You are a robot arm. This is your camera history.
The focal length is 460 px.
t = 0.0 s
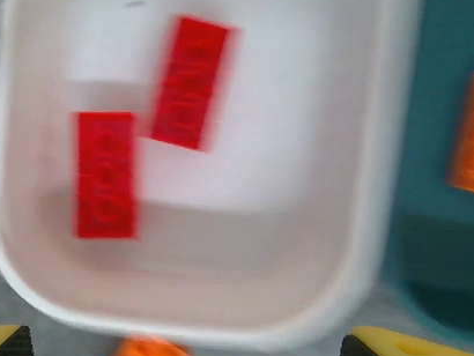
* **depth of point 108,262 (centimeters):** 24
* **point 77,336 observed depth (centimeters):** 25
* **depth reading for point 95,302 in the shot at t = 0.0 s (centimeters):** 19
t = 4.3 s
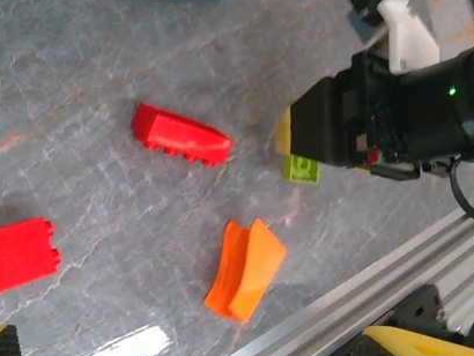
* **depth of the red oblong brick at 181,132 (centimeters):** 29
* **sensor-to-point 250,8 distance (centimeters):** 40
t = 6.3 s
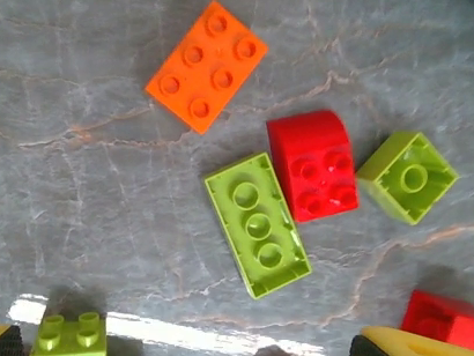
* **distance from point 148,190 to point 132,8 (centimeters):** 8
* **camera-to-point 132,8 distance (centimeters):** 20
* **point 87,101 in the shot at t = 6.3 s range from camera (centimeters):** 20
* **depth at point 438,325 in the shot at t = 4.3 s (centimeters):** 50
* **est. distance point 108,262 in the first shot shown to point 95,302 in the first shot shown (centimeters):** 4
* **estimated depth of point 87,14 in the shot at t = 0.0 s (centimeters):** 24
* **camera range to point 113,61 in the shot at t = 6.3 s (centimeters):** 20
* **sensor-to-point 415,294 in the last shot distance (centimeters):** 26
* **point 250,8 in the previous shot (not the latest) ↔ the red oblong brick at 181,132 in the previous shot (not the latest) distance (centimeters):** 16
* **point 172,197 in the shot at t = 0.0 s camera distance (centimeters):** 25
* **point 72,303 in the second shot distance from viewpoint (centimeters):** 27
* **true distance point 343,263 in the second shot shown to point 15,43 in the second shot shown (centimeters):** 33
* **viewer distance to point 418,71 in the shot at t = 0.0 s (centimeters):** 27
